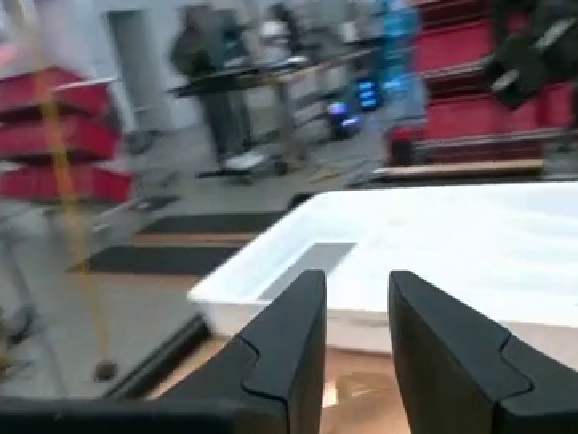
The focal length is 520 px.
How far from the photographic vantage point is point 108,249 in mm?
3652

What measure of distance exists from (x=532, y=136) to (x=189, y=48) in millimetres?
2833

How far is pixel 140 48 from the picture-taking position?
15.508 feet

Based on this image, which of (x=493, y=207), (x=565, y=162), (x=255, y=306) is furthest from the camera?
(x=565, y=162)

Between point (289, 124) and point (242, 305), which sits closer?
point (242, 305)

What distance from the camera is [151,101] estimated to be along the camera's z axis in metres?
4.867

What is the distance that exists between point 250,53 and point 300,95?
94.3 centimetres

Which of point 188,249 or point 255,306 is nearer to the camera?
point 255,306

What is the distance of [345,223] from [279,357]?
0.613 m

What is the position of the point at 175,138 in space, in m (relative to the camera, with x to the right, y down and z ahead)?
(-1.097, -0.764, 5.084)

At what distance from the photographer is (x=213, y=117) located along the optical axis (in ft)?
14.932

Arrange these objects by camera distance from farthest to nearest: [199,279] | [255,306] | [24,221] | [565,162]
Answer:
[24,221]
[199,279]
[565,162]
[255,306]

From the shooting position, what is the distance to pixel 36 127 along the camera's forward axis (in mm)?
3619

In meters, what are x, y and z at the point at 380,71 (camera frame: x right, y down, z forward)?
(0.963, -1.537, 5.387)

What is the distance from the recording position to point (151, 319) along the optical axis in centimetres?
251.2

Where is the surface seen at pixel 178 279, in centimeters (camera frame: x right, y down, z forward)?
(-60.4, 34.2, 290.6)

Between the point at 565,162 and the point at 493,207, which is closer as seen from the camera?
the point at 493,207

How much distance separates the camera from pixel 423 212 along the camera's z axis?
621 millimetres

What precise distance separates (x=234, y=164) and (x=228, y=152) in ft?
0.513

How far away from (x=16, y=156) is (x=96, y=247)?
844 mm

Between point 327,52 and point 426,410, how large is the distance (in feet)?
17.957

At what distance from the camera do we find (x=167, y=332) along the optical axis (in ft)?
7.802

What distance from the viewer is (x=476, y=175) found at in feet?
2.523
